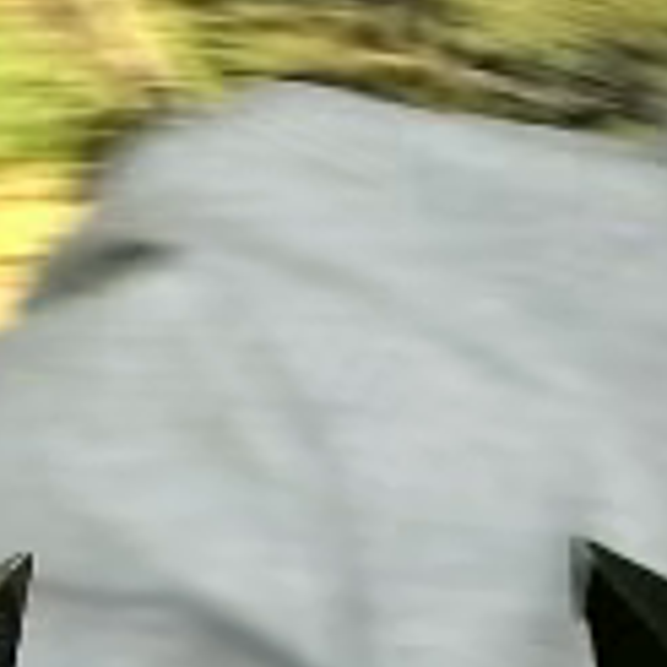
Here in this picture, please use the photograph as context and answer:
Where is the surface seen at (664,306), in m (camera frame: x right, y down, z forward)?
(0.107, -0.009, 0.428)

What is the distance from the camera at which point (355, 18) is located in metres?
0.383

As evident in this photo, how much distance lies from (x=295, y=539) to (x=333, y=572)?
1.6cm

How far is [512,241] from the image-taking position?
409 millimetres

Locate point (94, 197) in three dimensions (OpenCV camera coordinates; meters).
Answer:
(-0.067, -0.038, 0.367)

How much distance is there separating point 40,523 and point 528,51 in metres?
0.203

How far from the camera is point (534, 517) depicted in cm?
41.4

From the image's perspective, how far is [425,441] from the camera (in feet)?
1.326

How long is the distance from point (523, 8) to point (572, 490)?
0.494ft

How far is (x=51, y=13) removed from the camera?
35.6 cm

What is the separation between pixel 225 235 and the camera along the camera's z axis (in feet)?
1.249

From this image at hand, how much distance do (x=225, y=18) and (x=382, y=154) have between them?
0.200ft

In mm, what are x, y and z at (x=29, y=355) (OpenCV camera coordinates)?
(-87, 6, 368)

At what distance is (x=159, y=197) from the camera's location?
37.3 centimetres

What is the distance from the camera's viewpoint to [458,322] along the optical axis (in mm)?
407

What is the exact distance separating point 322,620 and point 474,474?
66 mm

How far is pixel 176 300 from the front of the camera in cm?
37.9

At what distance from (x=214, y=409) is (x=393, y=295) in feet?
0.213
